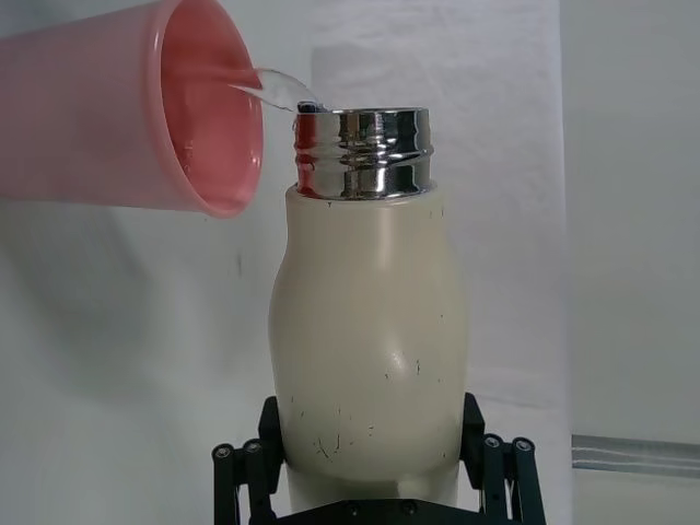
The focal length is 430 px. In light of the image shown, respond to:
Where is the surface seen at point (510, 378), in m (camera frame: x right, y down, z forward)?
(0.181, 0.127, 0.496)

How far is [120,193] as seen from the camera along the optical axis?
0.427ft

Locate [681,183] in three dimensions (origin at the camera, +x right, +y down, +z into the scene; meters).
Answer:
(0.544, -0.143, 0.707)

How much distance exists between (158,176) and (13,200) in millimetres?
78

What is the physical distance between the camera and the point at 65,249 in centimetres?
17.6

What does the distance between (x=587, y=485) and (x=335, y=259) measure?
760 mm

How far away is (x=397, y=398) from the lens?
129 millimetres

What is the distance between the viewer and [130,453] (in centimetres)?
21.3

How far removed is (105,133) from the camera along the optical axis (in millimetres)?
113

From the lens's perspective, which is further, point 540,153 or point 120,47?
point 540,153

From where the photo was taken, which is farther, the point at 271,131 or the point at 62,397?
the point at 271,131

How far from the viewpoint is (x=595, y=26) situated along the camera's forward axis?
73.3cm

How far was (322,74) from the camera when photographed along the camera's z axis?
57.2 cm

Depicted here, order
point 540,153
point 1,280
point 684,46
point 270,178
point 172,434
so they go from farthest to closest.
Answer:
point 684,46, point 540,153, point 270,178, point 172,434, point 1,280

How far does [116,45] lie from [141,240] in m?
0.132

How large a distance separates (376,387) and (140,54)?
108mm

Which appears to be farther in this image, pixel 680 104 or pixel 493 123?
pixel 680 104

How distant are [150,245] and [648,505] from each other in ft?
2.682

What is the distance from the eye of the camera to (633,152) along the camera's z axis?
0.722 metres

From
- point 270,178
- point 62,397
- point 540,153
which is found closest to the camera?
point 62,397

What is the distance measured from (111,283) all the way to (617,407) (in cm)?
76.0

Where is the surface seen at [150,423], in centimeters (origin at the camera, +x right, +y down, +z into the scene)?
(-10.9, 8.3, 22.8)

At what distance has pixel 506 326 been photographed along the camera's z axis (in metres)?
0.503
